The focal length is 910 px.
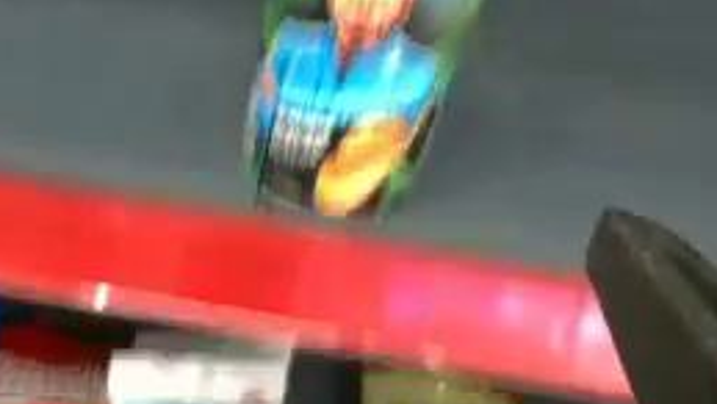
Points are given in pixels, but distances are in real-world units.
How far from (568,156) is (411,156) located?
113mm

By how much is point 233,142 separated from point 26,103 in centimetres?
8.5

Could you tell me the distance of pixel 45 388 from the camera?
0.710 metres

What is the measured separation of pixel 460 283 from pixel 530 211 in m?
0.048

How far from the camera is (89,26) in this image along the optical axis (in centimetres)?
40.9

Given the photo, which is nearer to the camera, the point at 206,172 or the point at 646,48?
the point at 206,172

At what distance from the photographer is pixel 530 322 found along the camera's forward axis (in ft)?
1.131

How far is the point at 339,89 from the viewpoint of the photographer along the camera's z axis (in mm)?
292

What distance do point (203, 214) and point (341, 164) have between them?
0.052m

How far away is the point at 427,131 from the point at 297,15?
63 millimetres

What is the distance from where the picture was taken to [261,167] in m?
0.321

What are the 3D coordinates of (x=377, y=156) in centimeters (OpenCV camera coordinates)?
(0.5, -1.4, 30.7)

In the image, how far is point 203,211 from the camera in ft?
1.049

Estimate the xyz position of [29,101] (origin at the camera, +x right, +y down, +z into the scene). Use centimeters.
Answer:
(-13.2, -4.1, 35.2)

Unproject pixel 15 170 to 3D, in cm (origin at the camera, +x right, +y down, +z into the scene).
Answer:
(-12.4, -1.2, 31.5)

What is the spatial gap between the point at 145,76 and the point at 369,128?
12.9cm

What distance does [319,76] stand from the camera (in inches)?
11.42

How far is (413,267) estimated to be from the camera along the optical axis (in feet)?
1.091

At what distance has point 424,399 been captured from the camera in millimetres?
815

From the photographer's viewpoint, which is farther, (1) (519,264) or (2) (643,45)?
(2) (643,45)

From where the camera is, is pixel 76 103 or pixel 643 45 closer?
pixel 76 103
